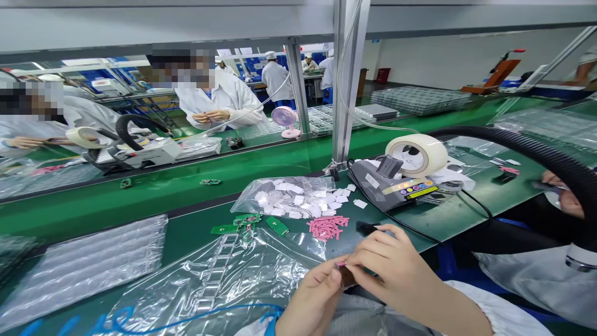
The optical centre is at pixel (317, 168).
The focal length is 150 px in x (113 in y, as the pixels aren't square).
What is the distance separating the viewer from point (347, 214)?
1.335ft

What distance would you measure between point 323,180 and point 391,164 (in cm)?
23.0

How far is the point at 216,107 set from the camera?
0.92 meters

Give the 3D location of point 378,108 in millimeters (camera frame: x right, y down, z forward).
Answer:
(409, -535, 986)

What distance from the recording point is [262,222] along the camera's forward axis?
0.40 m

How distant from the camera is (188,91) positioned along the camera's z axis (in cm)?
87.2

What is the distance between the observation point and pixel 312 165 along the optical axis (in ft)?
3.29

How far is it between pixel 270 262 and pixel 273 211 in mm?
154

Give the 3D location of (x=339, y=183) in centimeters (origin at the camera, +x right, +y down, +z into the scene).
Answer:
(7.9, 7.1, 50.7)

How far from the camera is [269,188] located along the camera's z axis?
47.5 cm

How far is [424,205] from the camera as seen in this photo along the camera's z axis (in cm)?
43.0

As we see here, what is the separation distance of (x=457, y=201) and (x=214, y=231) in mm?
694

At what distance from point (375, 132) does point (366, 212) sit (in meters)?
0.64

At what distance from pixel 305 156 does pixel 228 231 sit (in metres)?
0.62

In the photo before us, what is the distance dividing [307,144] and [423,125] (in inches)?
35.41

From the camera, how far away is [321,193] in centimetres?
45.1

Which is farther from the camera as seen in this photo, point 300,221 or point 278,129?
point 278,129

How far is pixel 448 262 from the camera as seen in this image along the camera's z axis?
77.1 cm

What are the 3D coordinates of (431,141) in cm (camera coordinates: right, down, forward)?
(22.0, -6.8, 28.2)
